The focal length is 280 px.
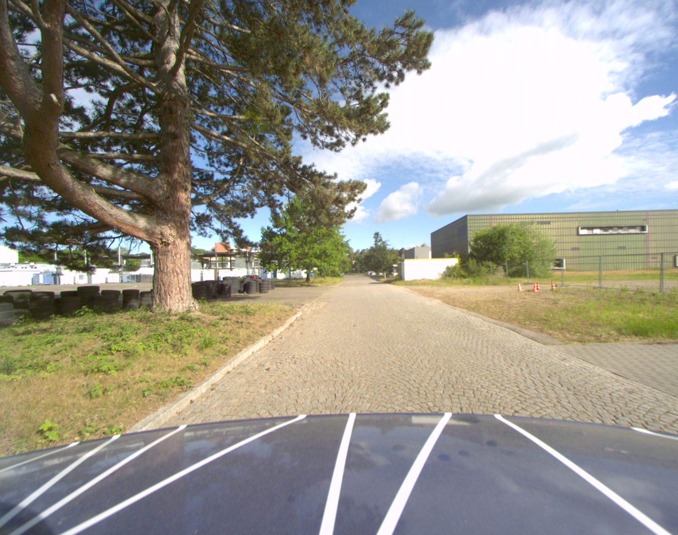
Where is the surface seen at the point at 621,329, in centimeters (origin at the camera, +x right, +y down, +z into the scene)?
(690, 151, 650)

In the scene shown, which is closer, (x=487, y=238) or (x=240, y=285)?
(x=240, y=285)

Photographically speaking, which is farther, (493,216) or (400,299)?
(493,216)

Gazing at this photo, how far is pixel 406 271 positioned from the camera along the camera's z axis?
32203 mm

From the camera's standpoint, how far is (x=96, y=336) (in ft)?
21.3

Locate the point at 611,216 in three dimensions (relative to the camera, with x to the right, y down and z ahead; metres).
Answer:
(44.50, -8.31, 43.90)

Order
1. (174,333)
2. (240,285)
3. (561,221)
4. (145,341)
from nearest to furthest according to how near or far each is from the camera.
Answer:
1. (145,341)
2. (174,333)
3. (240,285)
4. (561,221)

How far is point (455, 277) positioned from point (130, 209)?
2851cm

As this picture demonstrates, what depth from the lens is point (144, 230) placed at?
7.48 meters

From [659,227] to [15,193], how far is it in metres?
70.5

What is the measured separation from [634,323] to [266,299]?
16.1 m

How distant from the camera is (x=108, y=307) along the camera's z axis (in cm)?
1165

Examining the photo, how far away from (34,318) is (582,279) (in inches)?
1411

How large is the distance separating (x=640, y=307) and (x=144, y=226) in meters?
15.7

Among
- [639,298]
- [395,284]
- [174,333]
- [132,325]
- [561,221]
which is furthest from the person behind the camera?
[561,221]

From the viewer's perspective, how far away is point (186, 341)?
630cm

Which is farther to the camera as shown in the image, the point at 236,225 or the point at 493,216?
the point at 493,216

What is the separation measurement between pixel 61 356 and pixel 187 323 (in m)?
2.71

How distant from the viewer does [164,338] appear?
6238 mm

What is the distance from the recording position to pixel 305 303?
14633mm

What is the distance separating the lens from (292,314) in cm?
1036

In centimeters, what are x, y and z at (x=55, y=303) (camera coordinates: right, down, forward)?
(-1053, 136, 1109)

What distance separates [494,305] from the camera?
39.0 feet
